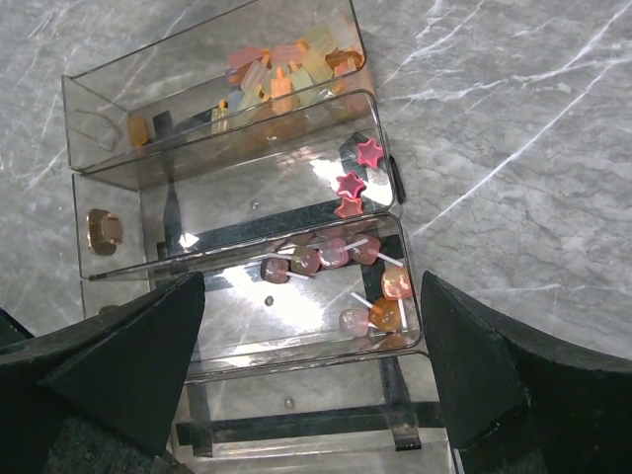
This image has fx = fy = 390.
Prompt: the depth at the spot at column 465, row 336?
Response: I'd estimate 10.0 cm.

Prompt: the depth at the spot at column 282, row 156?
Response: I'd estimate 31.3 cm.

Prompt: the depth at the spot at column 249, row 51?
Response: I'd estimate 31.2 cm.

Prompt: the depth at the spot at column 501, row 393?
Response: I'd estimate 7.9 cm.

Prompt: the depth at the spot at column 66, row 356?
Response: I'd estimate 7.2 cm.

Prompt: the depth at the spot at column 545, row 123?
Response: I'd estimate 26.4 cm.

